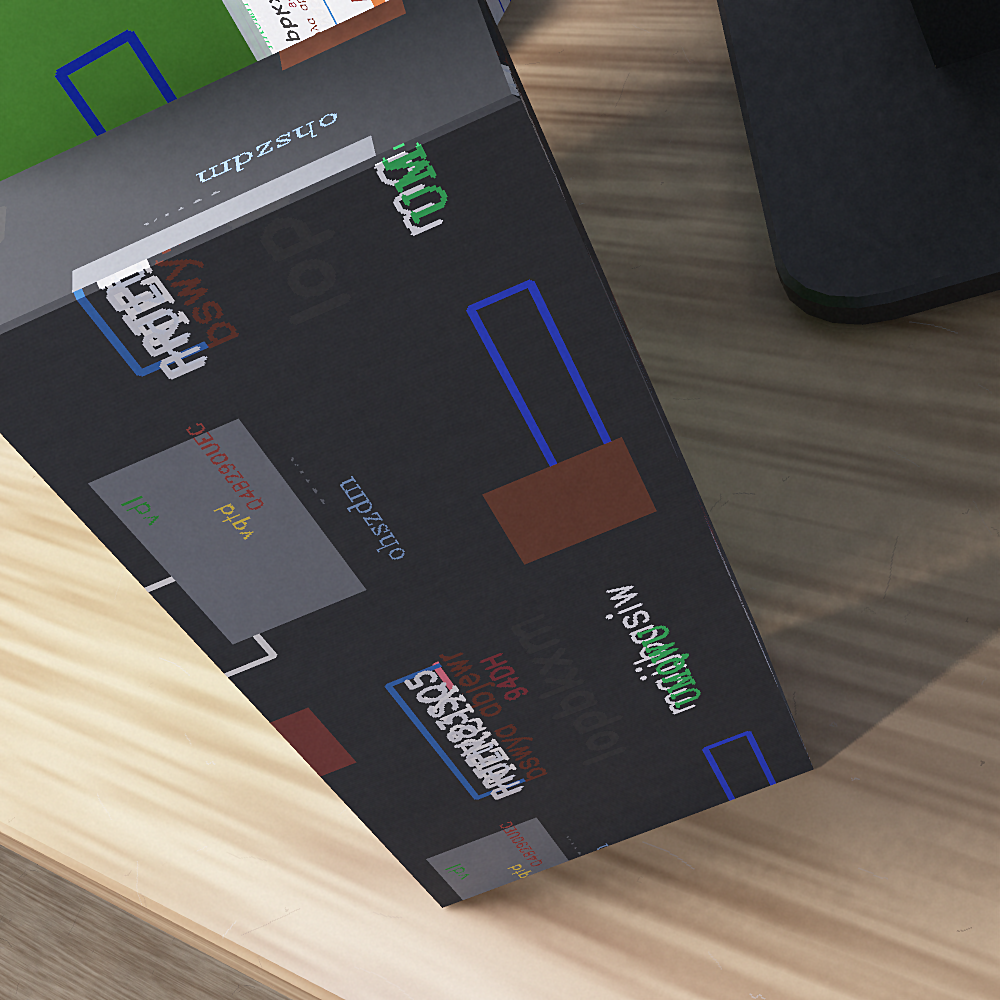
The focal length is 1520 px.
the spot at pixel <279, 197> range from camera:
0.194 m
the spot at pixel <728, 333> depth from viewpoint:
0.402 m
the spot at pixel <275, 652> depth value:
0.255 m
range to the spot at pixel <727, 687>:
0.287 m
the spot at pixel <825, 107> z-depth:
0.429 m
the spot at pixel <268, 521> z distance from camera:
0.233 m
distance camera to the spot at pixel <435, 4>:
0.209 m
